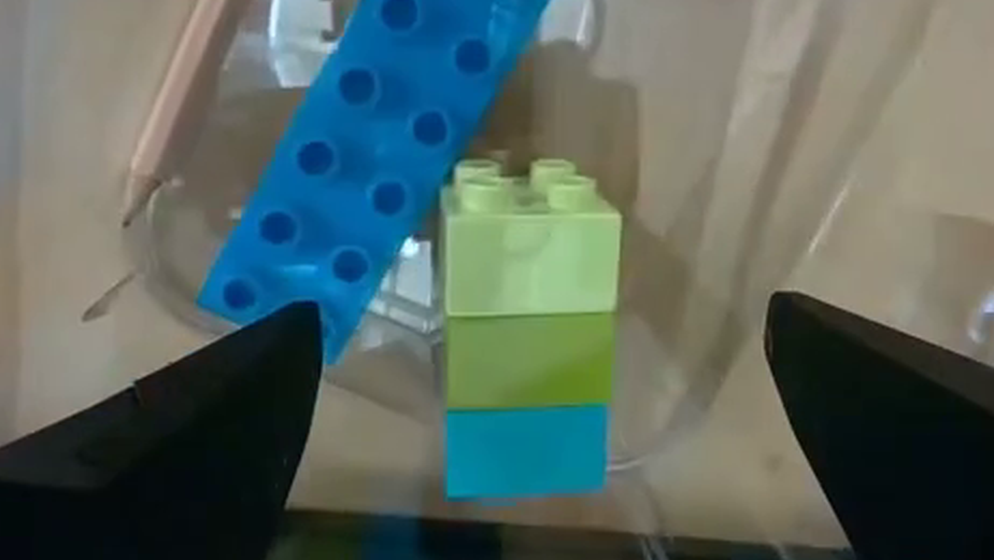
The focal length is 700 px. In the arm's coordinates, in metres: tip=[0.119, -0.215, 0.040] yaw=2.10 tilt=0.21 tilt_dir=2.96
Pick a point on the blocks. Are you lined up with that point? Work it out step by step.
Blocks: at (526, 328)
Where the gripper would land: (538, 307)
Gap right in the image ≈ -0.003 m
Gap up in the image ≈ -0.004 m
Image right, in the arm's axes = (cos(yaw), sin(yaw)) = (cos(2.10), sin(2.10)) = (-0.505, 0.863)
Image up, in the arm's axes = (-sin(yaw), cos(yaw)) = (-0.863, -0.505)
Move = gap right × image right + gap up × image up = -0.003 × (-0.505, 0.863) + (-0.004) × (-0.863, -0.505) = (0.005, -0.001) m
Target = tip + move = (0.119, -0.215) + (0.005, -0.001) = (0.124, -0.216) m
Distance to move = √(0.005² + (-0.001)²) = 0.005 m
Lined up (within 0.02 m)? 0.005 < 0.02, so yes
